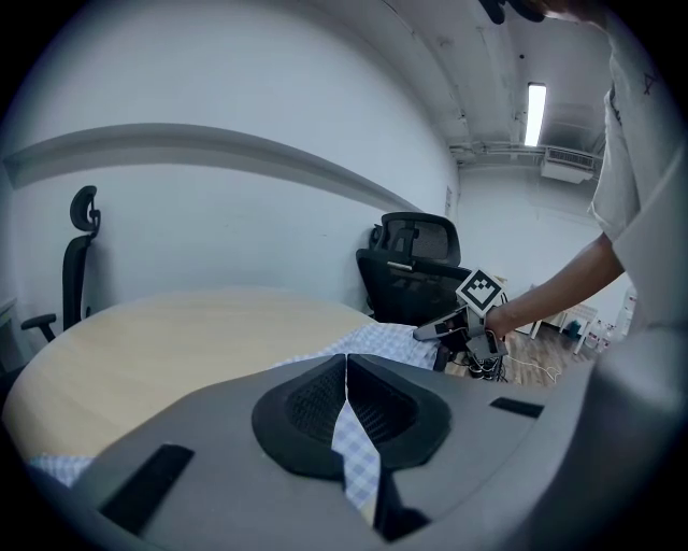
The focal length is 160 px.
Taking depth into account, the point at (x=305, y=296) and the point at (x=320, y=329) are 25.0 centimetres apart.
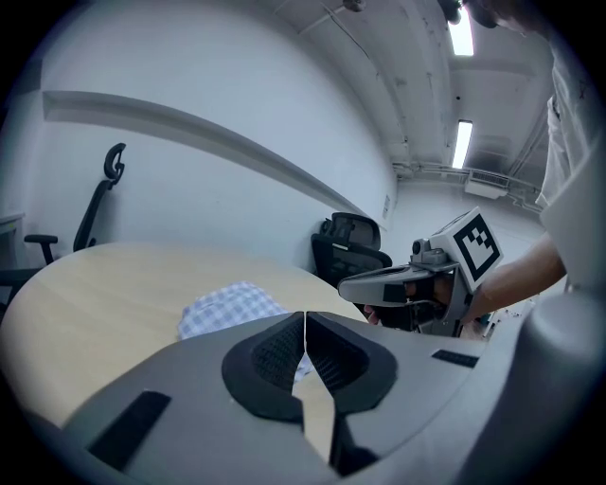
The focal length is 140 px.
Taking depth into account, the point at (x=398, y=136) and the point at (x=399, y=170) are 126.2 centimetres apart.
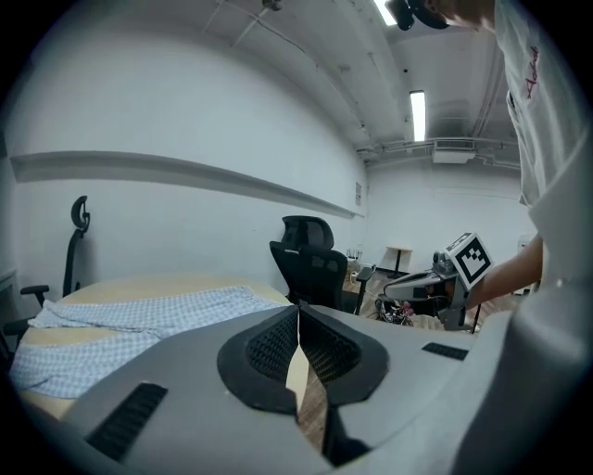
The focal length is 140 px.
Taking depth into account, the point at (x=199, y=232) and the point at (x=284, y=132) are 142.3 centimetres apart.
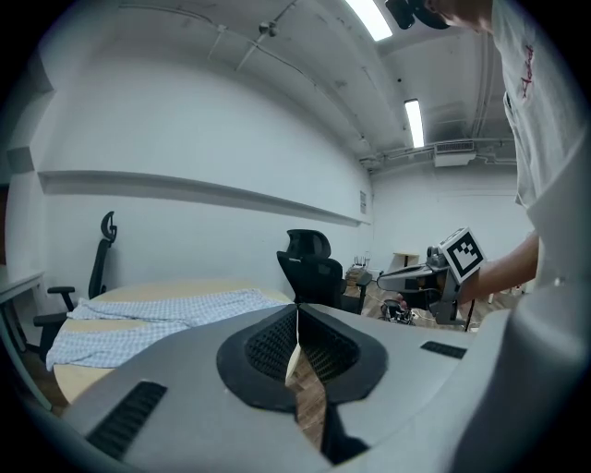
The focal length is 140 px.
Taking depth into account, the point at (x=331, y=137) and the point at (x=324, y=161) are 69.6 centimetres apart.
